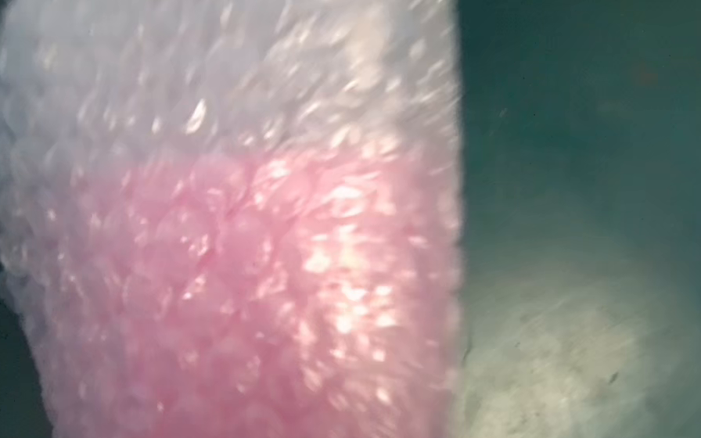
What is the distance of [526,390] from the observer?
0.188 metres

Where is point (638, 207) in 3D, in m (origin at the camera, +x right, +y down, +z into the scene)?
(0.094, -0.005, 0.188)

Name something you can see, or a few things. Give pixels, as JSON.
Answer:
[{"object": "opaque hot-pink plastic goblet", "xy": [242, 350]}]

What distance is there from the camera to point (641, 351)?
194mm

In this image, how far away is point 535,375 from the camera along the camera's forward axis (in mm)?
188

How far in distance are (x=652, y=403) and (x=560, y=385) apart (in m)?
0.032

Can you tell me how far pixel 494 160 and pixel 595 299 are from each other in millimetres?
55

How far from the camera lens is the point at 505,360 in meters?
0.186

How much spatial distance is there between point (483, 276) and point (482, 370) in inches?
1.11

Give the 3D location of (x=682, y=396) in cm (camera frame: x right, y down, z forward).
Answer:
(10.8, 5.2, 19.8)

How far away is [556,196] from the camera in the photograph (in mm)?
183

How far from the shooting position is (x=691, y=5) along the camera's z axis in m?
0.184

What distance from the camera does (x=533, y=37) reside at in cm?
17.6

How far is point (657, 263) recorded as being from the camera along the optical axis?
0.192m
